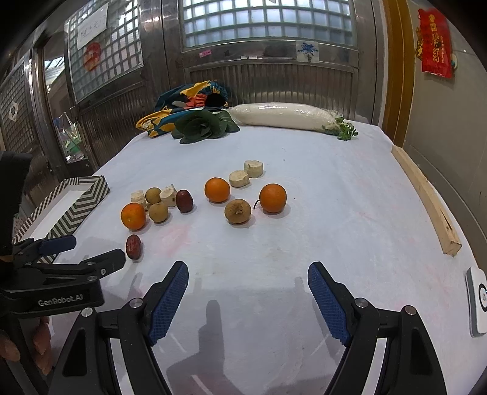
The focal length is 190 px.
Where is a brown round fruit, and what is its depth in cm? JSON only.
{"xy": [237, 210], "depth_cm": 19.5}
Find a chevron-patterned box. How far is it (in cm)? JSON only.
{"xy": [83, 206], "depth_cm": 23.6}
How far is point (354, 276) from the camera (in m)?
0.147
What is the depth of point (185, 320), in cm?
13.1
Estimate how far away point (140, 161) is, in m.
0.381
